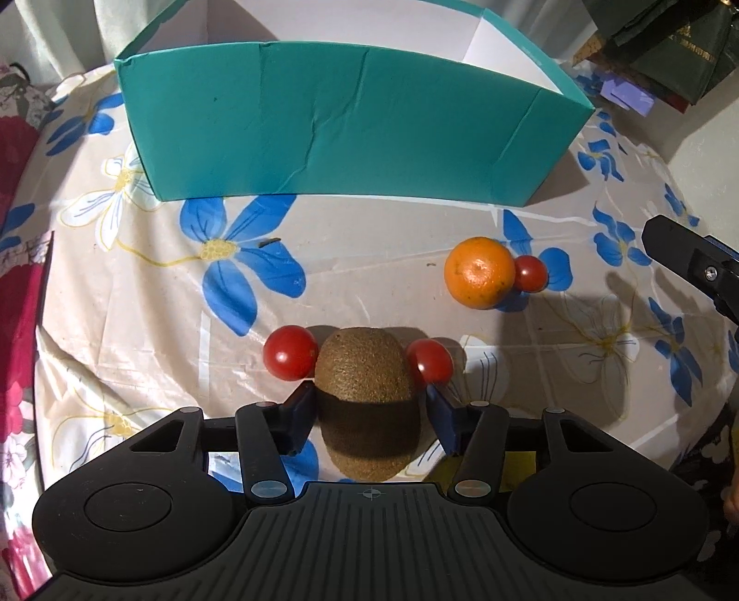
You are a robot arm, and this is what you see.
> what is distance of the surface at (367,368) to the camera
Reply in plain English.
The surface at (367,368) appears at a camera distance of 13.1 cm.
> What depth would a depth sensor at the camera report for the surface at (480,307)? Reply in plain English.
In camera coordinates, the surface at (480,307) has a depth of 19.4 cm.
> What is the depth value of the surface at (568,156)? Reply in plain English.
The surface at (568,156) has a depth from the camera of 32.8 cm.
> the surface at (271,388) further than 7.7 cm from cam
Yes
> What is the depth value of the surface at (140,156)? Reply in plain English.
The surface at (140,156) lies at roughly 15.9 cm from the camera.
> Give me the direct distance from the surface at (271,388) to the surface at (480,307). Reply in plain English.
The vector from the surface at (271,388) to the surface at (480,307) has a length of 12.3 cm.
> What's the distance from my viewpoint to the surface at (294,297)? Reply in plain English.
The distance between the lens and the surface at (294,297) is 18.7 cm.
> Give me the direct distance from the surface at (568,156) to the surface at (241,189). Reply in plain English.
Taking depth into account, the surface at (568,156) and the surface at (241,189) are 35.3 cm apart.
